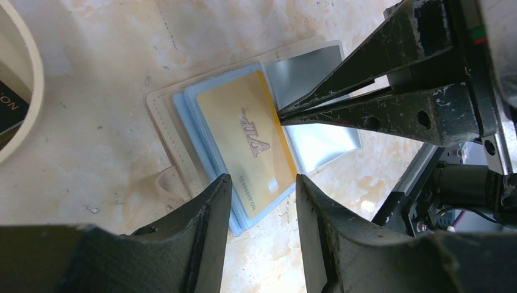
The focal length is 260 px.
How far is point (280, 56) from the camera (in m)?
0.202
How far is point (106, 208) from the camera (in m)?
0.131
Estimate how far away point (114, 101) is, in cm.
13.3
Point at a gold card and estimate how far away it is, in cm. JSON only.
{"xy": [236, 104], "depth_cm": 16.4}
